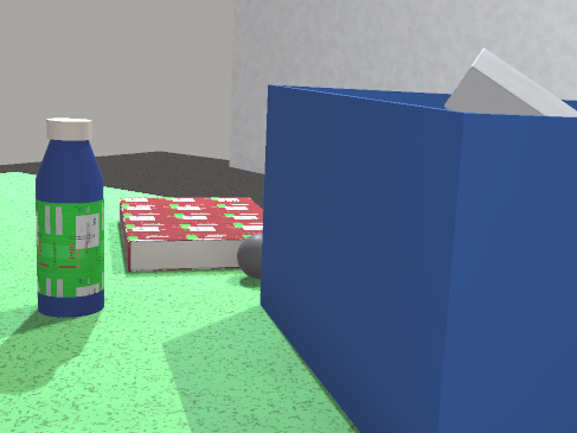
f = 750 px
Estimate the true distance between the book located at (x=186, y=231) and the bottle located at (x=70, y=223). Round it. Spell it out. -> eighteen centimetres
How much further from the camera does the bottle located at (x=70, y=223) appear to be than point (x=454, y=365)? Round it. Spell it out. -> twenty-four centimetres
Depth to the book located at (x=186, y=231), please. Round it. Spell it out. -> seventy-one centimetres
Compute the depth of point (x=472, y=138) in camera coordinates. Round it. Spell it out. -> twenty-eight centimetres
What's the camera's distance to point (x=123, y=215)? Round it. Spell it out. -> seventy-eight centimetres
